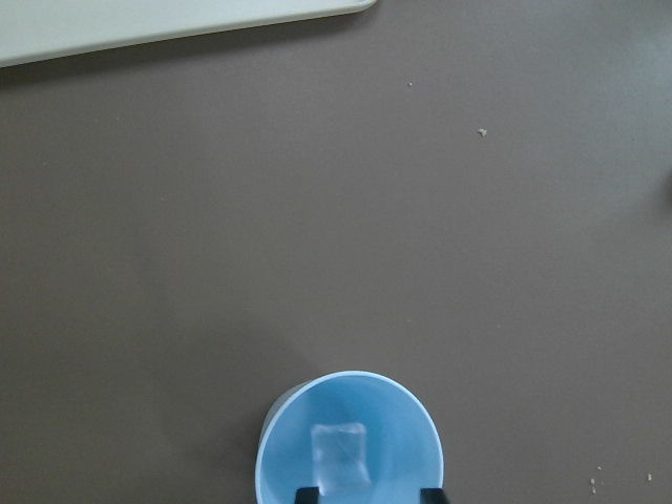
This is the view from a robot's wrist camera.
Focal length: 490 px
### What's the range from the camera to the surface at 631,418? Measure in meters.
approx. 0.325 meters

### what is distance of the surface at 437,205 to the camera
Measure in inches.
approx. 12.5 inches

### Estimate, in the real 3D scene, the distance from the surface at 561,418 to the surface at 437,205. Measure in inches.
approx. 6.2 inches

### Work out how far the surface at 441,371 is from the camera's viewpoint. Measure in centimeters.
approx. 29.8 centimeters

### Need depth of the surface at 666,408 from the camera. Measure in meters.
approx. 0.333 meters

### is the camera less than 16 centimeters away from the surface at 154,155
no

